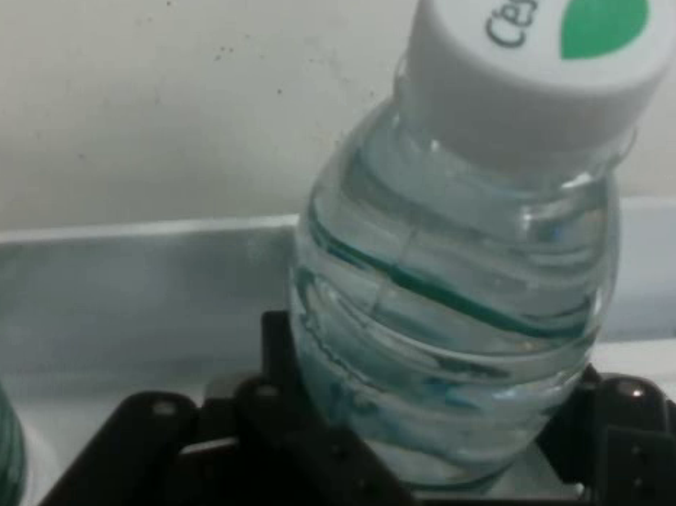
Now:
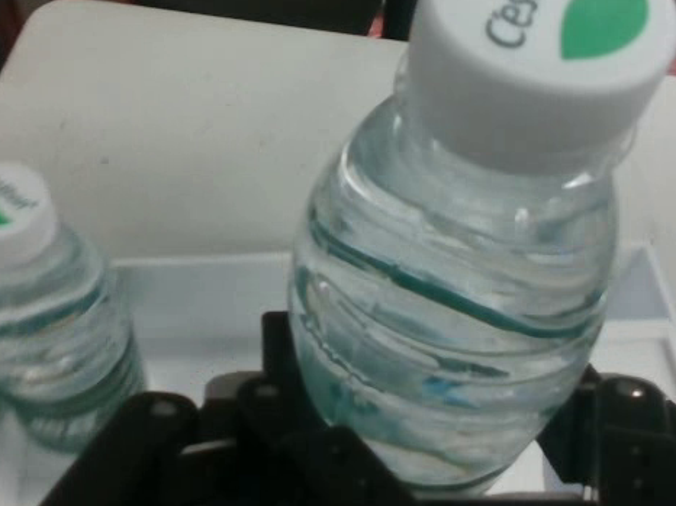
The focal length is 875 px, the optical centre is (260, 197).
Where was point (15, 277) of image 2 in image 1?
out of view
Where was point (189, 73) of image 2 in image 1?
out of view
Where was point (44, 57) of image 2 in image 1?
out of view
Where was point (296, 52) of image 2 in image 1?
out of view
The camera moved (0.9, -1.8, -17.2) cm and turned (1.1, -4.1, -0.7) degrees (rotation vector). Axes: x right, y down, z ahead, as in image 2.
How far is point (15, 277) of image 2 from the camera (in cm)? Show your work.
Same point in image 1: out of view, so can't triangulate
Depth by eye ≈ 30.1 cm
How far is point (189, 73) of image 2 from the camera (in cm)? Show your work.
Same point in image 1: out of view, so can't triangulate
Depth by eye ≈ 56.5 cm
